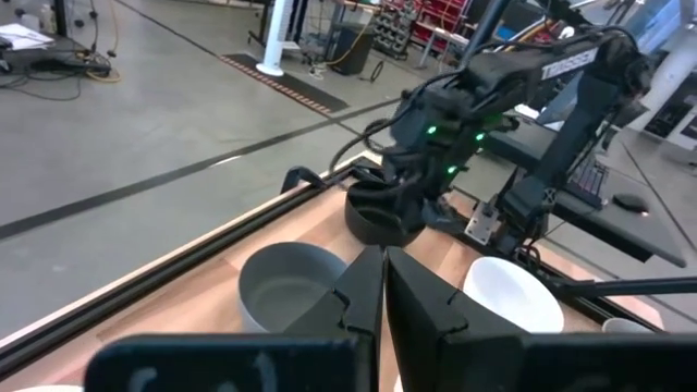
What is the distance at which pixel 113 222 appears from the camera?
5.252 ft

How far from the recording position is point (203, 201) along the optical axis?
1.890 m

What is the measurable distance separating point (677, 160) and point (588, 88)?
6.133 meters

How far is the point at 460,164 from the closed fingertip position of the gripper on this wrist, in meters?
0.411

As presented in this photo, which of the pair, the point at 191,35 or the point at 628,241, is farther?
the point at 191,35

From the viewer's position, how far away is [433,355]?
61mm

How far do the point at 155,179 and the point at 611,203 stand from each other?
2059 mm

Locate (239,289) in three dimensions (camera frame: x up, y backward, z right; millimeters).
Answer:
(-104, -409, -131)

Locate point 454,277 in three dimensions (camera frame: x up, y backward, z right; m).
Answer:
(-0.140, -0.637, 0.186)

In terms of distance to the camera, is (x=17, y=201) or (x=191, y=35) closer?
(x=17, y=201)

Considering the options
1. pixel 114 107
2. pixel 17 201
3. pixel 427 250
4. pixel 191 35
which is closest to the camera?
pixel 427 250

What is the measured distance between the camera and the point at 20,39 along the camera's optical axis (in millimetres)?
2283

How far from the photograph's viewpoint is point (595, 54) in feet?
1.571

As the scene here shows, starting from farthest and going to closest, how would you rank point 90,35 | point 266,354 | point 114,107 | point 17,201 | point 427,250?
point 90,35 > point 114,107 > point 17,201 > point 427,250 > point 266,354

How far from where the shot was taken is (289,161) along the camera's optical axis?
2474 millimetres

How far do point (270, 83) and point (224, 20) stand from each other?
2065 mm

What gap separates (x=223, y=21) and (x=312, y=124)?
9.294ft

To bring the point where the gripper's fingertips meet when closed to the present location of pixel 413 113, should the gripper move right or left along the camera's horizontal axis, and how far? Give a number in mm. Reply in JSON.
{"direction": "right", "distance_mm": 66}

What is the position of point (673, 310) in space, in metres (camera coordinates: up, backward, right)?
(-0.744, -2.340, 2.156)

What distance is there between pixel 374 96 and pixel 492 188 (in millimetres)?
1813

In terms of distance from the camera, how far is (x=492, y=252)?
71.8 centimetres

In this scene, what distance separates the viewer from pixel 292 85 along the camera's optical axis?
3637 mm

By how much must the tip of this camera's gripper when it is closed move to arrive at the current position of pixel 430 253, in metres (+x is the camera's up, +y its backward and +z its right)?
(-0.082, -0.563, 0.140)

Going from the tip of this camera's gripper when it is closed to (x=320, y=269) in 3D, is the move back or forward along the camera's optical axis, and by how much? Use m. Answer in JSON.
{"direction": "forward", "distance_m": 0.400}

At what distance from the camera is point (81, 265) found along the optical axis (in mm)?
1389

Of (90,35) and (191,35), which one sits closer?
(90,35)

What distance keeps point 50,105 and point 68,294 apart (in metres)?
1.483
